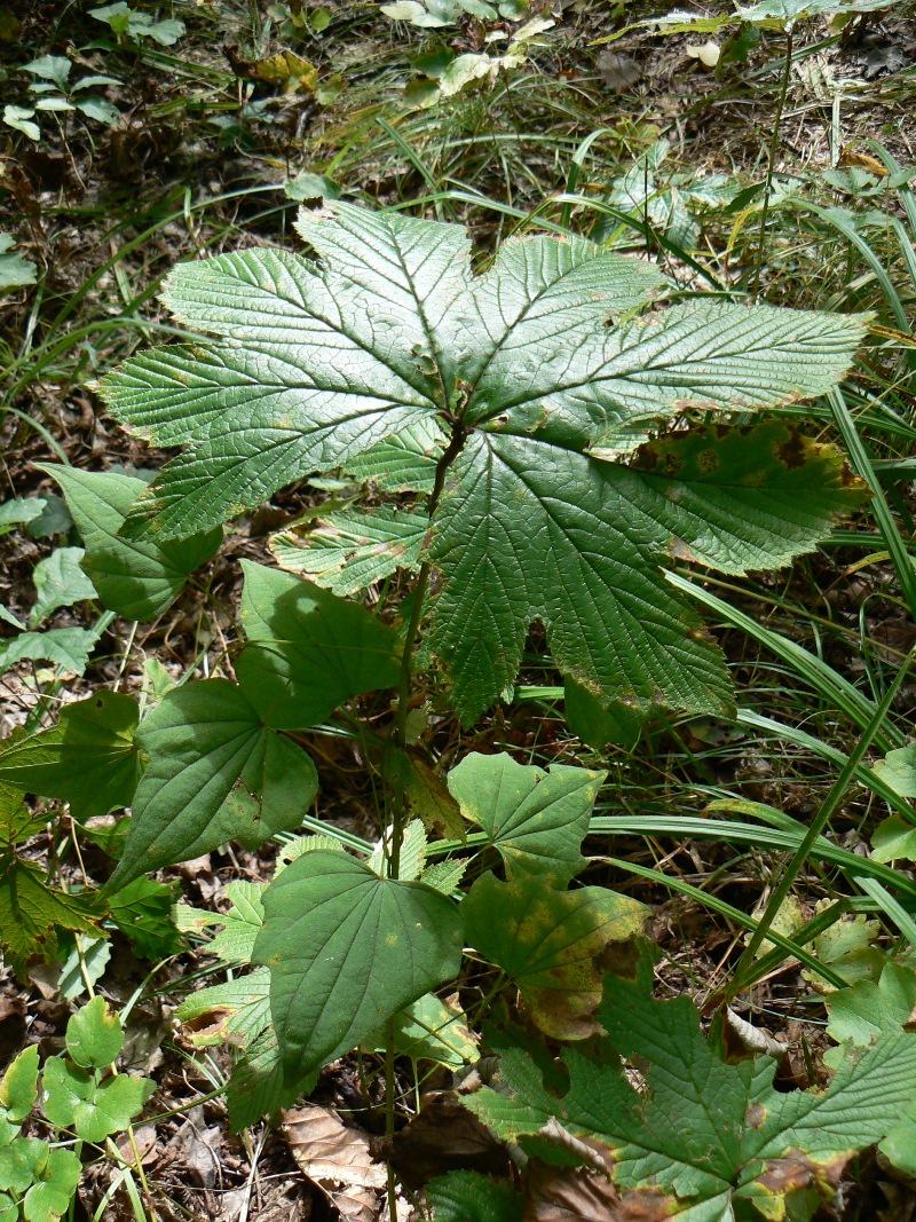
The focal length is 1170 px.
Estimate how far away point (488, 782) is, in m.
0.55
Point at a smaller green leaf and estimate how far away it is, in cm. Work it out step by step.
Location: (349, 952)
Endpoints: (276, 1033), (413, 883)
Size in pixels = √((413 − 276)² + (1033 − 883)²) = 203 px
Physical size ≈ 7.5 cm
Depth = focal length × physical size / size in pixels = 1170 × 7.5 / 203 = 43.2 cm
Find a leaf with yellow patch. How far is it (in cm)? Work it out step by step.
Location: (552, 945)
Endpoints: (474, 883), (601, 982)
Size in pixels = √((601 − 474)² + (982 − 883)²) = 161 px
Physical size ≈ 7.1 cm
Depth = focal length × physical size / size in pixels = 1170 × 7.1 / 161 = 51.6 cm
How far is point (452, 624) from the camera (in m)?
0.42
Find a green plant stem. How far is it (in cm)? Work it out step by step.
Location: (397, 777)
Endpoints: (391, 1216), (458, 427)
Size in pixels = √((458 − 391)² + (1216 − 427)²) = 792 px
Physical size ≈ 32.1 cm
Depth = focal length × physical size / size in pixels = 1170 × 32.1 / 792 = 47.4 cm
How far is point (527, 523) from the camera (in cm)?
42.5
